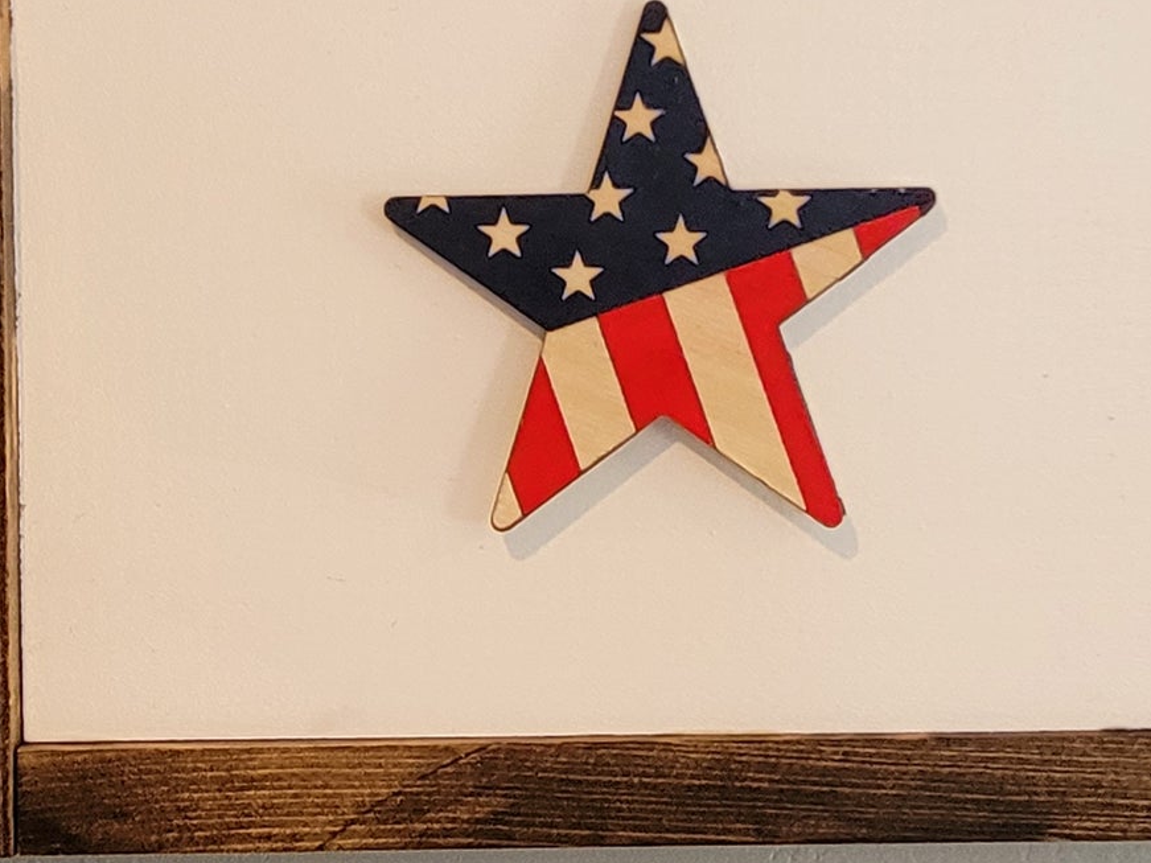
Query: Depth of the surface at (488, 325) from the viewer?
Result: 20.3 inches
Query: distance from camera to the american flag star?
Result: 20.2 inches
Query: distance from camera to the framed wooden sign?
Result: 20.3 inches
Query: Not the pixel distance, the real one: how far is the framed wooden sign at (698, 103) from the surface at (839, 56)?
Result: 1.1 inches
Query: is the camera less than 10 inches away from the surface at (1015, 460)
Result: no
